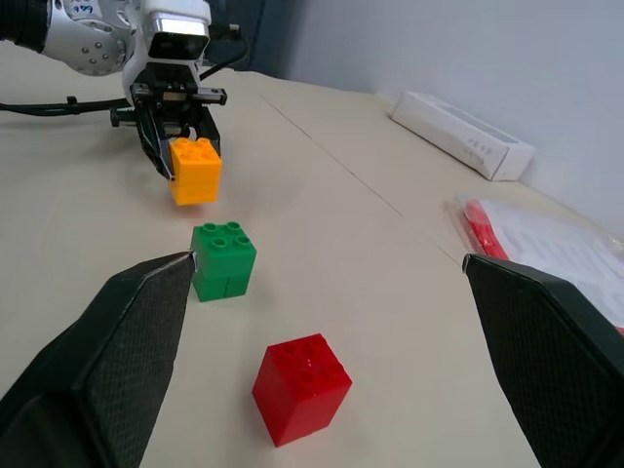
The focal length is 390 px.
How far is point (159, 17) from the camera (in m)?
0.264
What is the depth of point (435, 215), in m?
0.448
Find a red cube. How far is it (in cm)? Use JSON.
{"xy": [301, 388], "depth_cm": 16.4}
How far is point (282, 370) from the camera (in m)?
0.170
